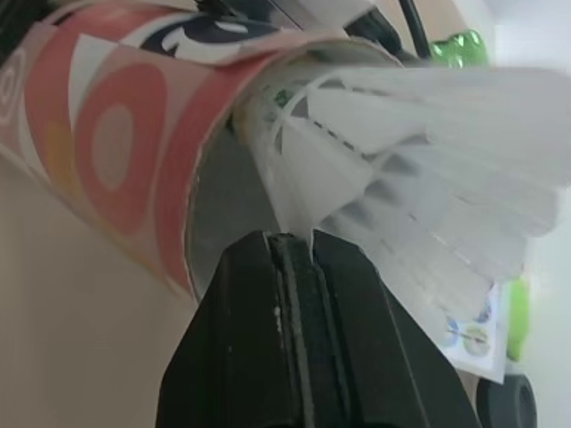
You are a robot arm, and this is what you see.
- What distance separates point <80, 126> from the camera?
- about 13.5 cm
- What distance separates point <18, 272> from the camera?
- about 20.9 cm
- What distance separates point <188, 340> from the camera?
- about 7.1 cm
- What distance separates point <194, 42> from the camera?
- about 11.7 cm
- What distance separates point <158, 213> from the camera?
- about 11.0 cm
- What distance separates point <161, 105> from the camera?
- about 11.1 cm
